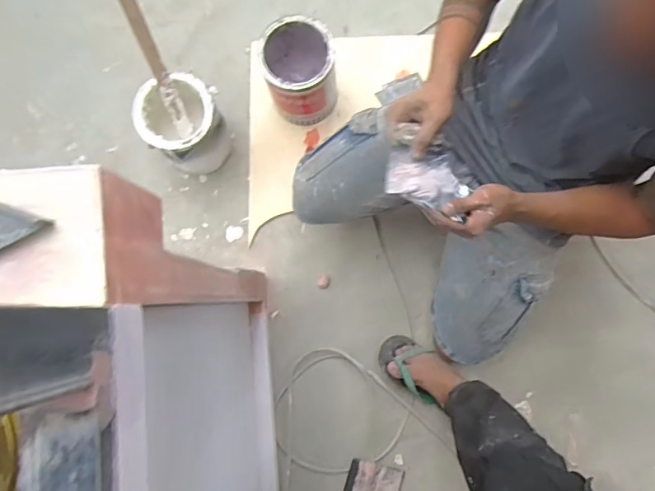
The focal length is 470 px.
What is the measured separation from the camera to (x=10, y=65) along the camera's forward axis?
3.803 feet

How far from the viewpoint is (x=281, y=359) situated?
1.066m

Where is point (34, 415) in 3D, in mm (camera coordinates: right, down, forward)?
(-180, 105, 290)

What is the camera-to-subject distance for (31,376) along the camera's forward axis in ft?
0.753

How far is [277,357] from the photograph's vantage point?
106.4cm

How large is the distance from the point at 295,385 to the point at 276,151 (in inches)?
21.20

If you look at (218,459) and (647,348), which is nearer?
(218,459)

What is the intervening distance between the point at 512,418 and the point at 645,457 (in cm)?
50.4

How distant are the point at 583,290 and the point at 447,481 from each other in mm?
548

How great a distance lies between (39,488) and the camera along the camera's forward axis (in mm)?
285

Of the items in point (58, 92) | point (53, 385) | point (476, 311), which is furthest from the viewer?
point (58, 92)

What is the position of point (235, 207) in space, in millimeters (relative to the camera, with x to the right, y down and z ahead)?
(-220, -91, 1126)

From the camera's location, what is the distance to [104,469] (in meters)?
0.297

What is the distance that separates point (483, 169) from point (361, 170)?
217 millimetres

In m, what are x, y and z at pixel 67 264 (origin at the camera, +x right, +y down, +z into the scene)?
(-0.181, 0.013, 0.328)

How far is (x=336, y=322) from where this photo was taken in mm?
1091

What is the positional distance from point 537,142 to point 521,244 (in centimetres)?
20.3

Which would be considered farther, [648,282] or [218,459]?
[648,282]

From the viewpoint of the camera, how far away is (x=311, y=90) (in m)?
0.990

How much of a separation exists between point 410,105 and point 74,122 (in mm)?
843

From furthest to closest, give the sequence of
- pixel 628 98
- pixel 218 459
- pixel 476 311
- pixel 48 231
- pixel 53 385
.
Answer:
pixel 476 311 → pixel 218 459 → pixel 628 98 → pixel 48 231 → pixel 53 385

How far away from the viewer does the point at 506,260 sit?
0.877m
